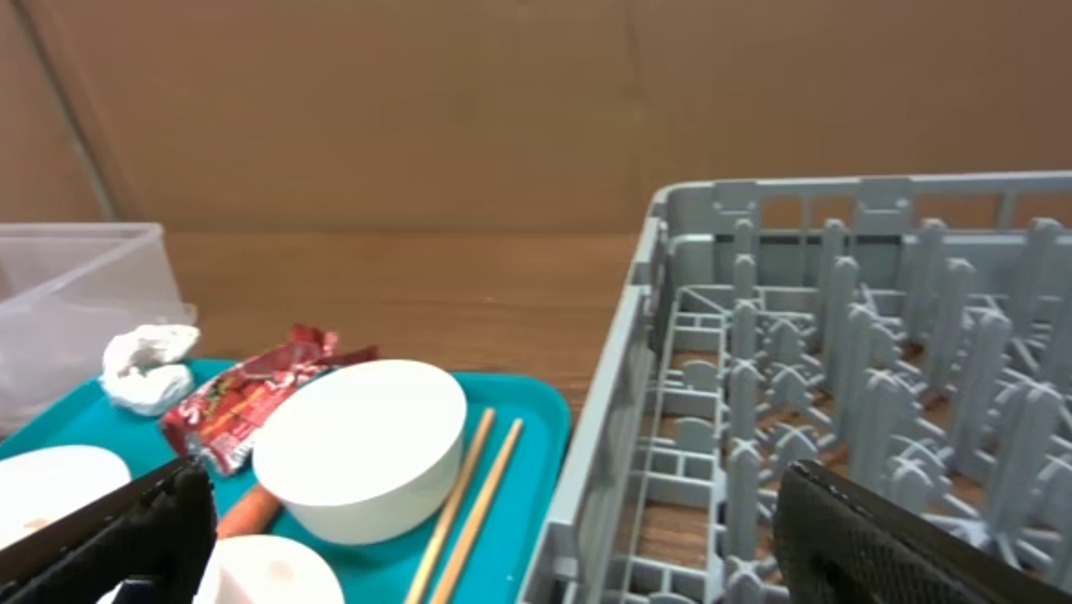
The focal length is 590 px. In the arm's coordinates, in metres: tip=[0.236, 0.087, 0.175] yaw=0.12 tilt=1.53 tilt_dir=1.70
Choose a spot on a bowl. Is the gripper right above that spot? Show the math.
Bowl: pixel (358, 442)
Going straight down, the gripper lands: below the image
Error right in the image ~ -0.102 m
Error up in the image ~ 0.187 m
Image right, in the arm's axes = (cos(yaw), sin(yaw)) = (cos(0.12), sin(0.12)) = (0.993, 0.120)
Image up, in the arm's axes = (-sin(yaw), cos(yaw)) = (-0.120, 0.993)
Move = error right * image right + error up * image up = -0.102 * (0.993, 0.120) + 0.187 * (-0.120, 0.993) = (-0.124, 0.173) m
Target = tip + move = (0.236, 0.087) + (-0.124, 0.173) = (0.112, 0.260) m
Distance to move = sqrt((-0.124)**2 + 0.173**2) = 0.213 m
Lined up (within 0.02 m)? 0.213 >= 0.02, so no
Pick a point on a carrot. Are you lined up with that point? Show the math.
Carrot: pixel (248, 519)
Going straight down, the gripper lands: below the image
Error right in the image ~ -0.163 m
Error up in the image ~ 0.156 m
Image right, in the arm's axes = (cos(yaw), sin(yaw)) = (cos(0.12), sin(0.12)) = (0.993, 0.120)
Image up, in the arm's axes = (-sin(yaw), cos(yaw)) = (-0.120, 0.993)
Move = error right * image right + error up * image up = -0.163 * (0.993, 0.120) + 0.156 * (-0.120, 0.993) = (-0.181, 0.135) m
Target = tip + move = (0.236, 0.087) + (-0.181, 0.135) = (0.055, 0.222) m
Distance to move = sqrt((-0.181)**2 + 0.135**2) = 0.226 m
Lined up (within 0.02 m)? 0.226 >= 0.02, so no
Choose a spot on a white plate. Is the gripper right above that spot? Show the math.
White plate: pixel (0, 502)
Going straight down, the gripper lands: below the image
Error right in the image ~ -0.353 m
Error up in the image ~ 0.200 m
Image right, in the arm's axes = (cos(yaw), sin(yaw)) = (cos(0.12), sin(0.12)) = (0.993, 0.120)
Image up, in the arm's axes = (-sin(yaw), cos(yaw)) = (-0.120, 0.993)
Move = error right * image right + error up * image up = -0.353 * (0.993, 0.120) + 0.200 * (-0.120, 0.993) = (-0.375, 0.156) m
Target = tip + move = (0.236, 0.087) + (-0.375, 0.156) = (-0.139, 0.243) m
Distance to move = sqrt((-0.375)**2 + 0.156**2) = 0.406 m
Lined up (within 0.02 m)? 0.406 >= 0.02, so no
